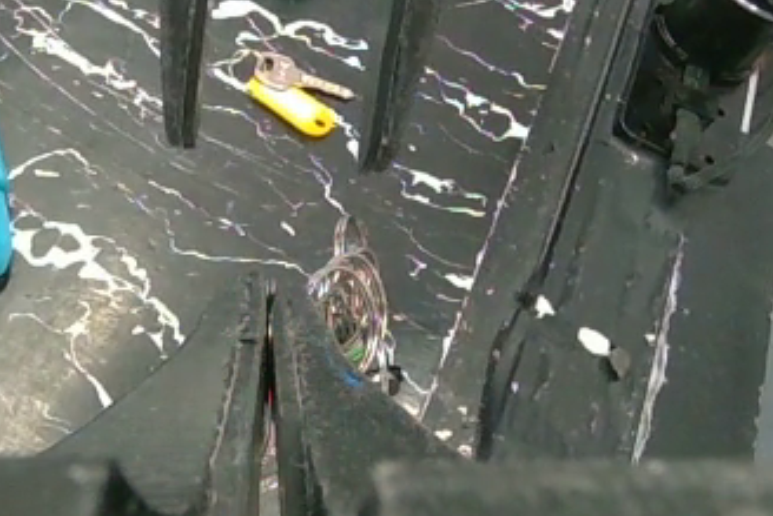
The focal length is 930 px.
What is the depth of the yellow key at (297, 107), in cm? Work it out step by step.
Physical size: about 4.8 cm
Edge pixels: (253, 78), (331, 130)
Apparent size = sqrt((331 - 253)^2 + (130 - 78)^2) = 94 px
Depth = focal length * physical size / apparent size = 930 * 4.8 / 94 = 47.5 cm
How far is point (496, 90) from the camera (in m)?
0.515
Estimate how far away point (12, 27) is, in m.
0.464
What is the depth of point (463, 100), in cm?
50.5
